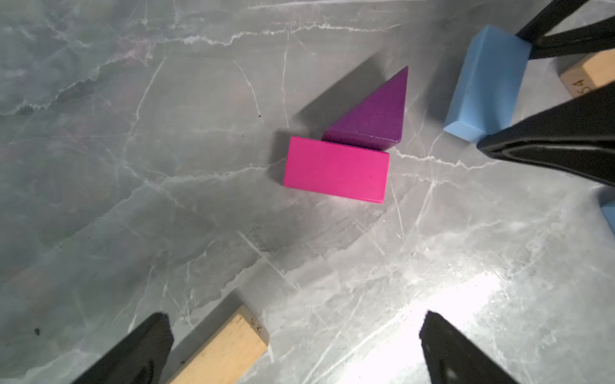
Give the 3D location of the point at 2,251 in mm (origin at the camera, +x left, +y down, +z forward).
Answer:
(192, 35, 162)

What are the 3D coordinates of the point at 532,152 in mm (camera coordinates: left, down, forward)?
(-107, -18, 127)

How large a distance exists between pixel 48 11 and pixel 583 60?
1.168 ft

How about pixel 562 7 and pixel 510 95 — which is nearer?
pixel 562 7

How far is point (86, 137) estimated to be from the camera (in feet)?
0.545

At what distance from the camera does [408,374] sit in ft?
0.546

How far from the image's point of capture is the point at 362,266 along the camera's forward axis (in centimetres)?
16.8

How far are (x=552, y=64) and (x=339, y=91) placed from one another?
147 mm

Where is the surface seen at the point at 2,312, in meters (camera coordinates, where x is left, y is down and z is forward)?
(0.188, 0.069, 0.160)

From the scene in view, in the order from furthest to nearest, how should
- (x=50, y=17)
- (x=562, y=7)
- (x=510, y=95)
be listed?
1. (x=50, y=17)
2. (x=510, y=95)
3. (x=562, y=7)

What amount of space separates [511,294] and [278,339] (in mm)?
149

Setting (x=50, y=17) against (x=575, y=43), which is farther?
(x=50, y=17)

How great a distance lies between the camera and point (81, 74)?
0.168 m

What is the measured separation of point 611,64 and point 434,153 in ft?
0.391

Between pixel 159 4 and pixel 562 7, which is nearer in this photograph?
pixel 562 7

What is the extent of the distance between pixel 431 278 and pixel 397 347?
0.045 meters

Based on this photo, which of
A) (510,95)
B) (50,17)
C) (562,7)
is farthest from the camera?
(50,17)

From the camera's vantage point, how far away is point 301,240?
0.168 m

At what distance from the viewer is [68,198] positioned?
164mm

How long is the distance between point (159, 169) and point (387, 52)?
16.8 cm

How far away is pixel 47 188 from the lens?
0.164 meters

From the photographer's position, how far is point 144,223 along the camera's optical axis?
16.5 cm

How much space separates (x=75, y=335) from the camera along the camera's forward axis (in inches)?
6.36
